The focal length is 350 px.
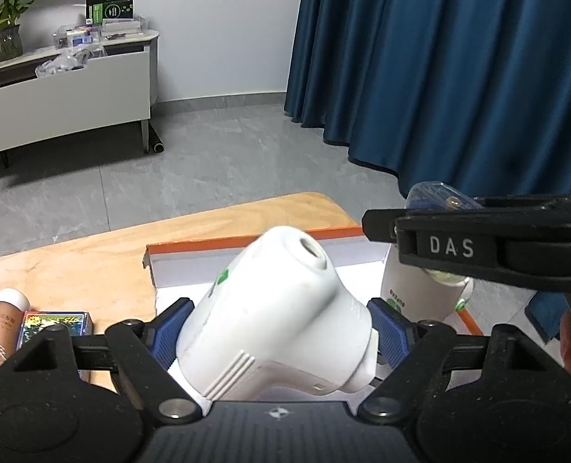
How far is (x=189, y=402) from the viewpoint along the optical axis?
0.06 m

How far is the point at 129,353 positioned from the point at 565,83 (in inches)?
41.29

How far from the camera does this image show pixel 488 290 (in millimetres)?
900

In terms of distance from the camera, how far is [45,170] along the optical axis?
3.522ft

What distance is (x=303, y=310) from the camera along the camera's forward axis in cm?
9.6

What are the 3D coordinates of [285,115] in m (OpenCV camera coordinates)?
(0.001, -0.598, 1.727)

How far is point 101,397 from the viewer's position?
0.06 m

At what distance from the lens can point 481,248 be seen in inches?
4.01

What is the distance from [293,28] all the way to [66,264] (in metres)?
1.65

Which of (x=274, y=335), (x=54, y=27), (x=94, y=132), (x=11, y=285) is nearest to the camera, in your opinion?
(x=274, y=335)

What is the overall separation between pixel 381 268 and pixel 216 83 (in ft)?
5.01

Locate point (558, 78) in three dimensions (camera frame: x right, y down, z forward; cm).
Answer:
(73.0, -40.5, 64.9)

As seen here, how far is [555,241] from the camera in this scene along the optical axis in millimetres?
80

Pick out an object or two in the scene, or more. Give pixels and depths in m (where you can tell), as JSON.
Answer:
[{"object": "wooden table", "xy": [72, 260], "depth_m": 0.294}, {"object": "colourful card pack", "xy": [53, 321]}]

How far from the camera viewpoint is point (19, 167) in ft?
3.49

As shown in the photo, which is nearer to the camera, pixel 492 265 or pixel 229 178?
pixel 492 265

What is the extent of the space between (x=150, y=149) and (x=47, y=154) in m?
0.46

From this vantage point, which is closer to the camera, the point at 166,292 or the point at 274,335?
the point at 274,335
